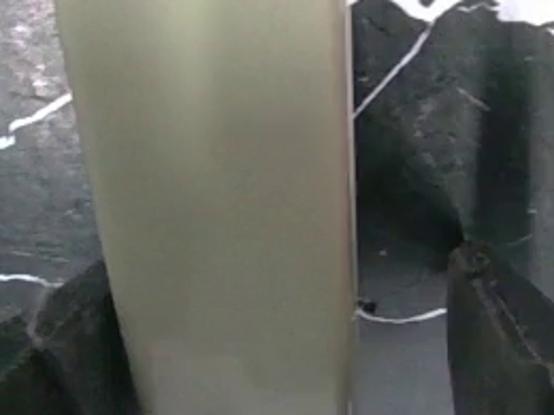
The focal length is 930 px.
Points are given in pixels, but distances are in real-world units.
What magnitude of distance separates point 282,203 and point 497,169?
59 mm

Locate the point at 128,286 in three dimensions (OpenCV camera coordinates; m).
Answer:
(-0.017, 0.009, 0.109)

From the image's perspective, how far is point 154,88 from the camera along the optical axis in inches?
3.58

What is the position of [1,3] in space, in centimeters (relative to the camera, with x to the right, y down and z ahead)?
(-4.1, -3.0, 13.8)

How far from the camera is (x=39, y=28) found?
140mm

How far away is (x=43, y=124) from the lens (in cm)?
14.6

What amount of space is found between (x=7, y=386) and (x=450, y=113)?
80mm

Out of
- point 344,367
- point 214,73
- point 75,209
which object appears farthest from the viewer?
point 75,209

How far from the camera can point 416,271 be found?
6.08 inches

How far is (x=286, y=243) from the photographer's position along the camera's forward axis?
0.337 feet

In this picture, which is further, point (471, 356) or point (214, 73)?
point (471, 356)

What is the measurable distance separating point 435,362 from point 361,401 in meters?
0.015

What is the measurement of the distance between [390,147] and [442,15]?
2.2 centimetres

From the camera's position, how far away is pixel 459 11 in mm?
136

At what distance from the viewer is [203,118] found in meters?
0.093

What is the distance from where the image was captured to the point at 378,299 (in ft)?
0.515

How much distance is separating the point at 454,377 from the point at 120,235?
0.228ft

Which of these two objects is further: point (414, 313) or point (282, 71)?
point (414, 313)

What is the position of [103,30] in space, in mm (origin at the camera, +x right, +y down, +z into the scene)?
(-16, -17, 88)

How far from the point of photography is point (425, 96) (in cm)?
14.2

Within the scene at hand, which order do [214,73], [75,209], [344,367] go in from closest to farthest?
1. [214,73]
2. [344,367]
3. [75,209]

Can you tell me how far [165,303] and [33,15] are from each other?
0.055 metres

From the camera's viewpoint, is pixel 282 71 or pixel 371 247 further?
pixel 371 247
